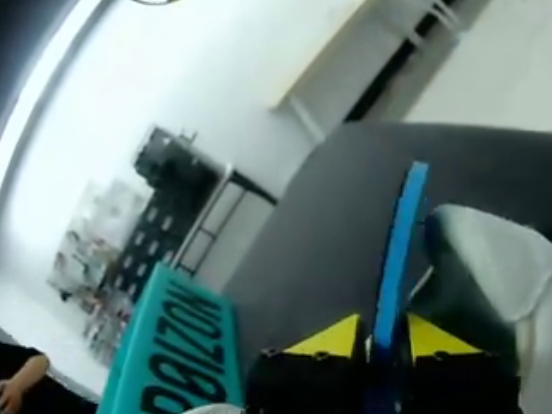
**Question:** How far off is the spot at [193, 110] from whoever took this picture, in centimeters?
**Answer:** About 277.4 centimeters.

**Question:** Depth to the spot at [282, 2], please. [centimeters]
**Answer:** About 264.5 centimeters.

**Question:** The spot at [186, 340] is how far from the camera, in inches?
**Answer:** About 18.7 inches.

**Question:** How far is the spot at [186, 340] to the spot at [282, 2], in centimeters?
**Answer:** About 283.8 centimeters.

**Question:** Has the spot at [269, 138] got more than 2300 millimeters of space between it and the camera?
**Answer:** Yep.

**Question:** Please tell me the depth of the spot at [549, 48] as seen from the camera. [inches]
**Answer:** About 51.2 inches.

